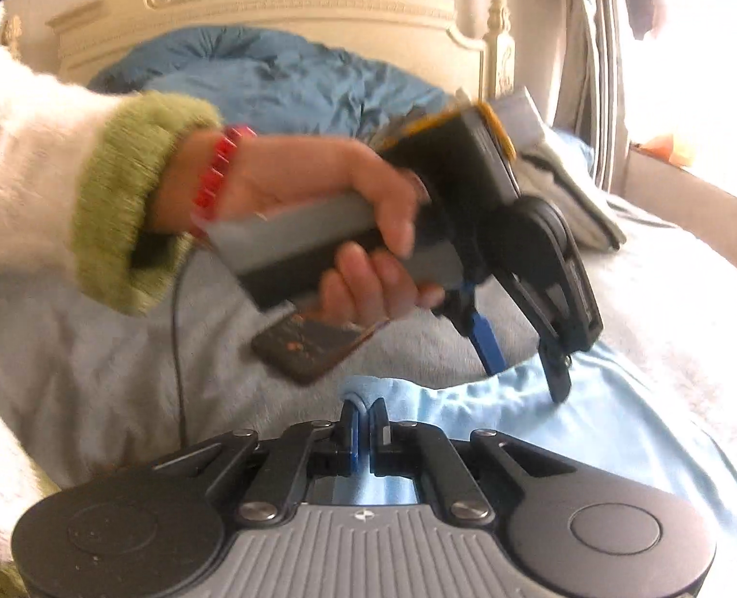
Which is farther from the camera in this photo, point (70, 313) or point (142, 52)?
point (142, 52)

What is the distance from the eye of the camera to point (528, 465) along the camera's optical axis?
0.07 metres

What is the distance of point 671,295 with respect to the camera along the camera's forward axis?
37.5 cm

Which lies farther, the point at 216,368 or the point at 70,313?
the point at 70,313

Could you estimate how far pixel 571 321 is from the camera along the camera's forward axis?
17.4 cm

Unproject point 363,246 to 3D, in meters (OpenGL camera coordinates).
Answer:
(-0.002, 0.023, -0.158)

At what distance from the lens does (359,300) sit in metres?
0.16

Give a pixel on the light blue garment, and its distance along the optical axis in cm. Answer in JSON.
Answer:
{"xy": [610, 434], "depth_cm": 19.7}

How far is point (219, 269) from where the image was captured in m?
0.42

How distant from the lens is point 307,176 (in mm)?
153

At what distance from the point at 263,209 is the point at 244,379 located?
16.1cm

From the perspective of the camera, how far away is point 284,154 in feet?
0.50

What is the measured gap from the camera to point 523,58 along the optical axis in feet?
3.79

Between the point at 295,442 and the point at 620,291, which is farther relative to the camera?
the point at 620,291

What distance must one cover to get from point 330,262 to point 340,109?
59.5cm

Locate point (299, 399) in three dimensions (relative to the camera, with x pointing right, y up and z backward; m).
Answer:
(-0.050, -0.072, -0.253)

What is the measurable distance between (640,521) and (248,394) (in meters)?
0.26

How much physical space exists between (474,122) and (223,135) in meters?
0.12
